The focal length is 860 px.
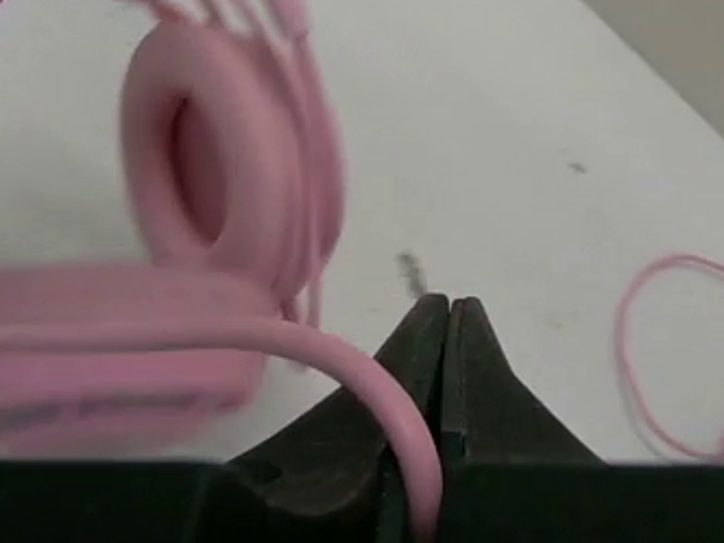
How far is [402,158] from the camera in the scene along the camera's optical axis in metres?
0.555

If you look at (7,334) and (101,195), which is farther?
(101,195)

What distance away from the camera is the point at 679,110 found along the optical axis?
667mm

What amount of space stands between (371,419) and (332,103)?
1.558 ft

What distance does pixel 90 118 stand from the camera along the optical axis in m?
0.494

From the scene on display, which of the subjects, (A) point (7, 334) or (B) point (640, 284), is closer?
(A) point (7, 334)

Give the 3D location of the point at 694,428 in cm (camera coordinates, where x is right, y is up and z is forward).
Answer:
(21.8, -10.4, 54.6)

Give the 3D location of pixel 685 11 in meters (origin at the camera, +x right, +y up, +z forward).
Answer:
(0.250, 0.201, 0.625)

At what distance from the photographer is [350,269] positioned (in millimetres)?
510

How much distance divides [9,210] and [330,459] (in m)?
0.420

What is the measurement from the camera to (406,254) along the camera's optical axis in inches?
20.76

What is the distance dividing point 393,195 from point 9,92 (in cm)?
22.2

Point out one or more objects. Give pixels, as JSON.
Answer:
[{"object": "round earcups", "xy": [212, 158]}, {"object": "thin pink cord", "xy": [395, 413]}]

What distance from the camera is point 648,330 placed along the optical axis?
566 millimetres

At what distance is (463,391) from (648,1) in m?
0.626

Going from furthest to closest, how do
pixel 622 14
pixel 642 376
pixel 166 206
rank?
1. pixel 622 14
2. pixel 642 376
3. pixel 166 206

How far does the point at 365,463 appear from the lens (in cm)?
8.1

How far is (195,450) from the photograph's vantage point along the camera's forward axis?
17.40 inches
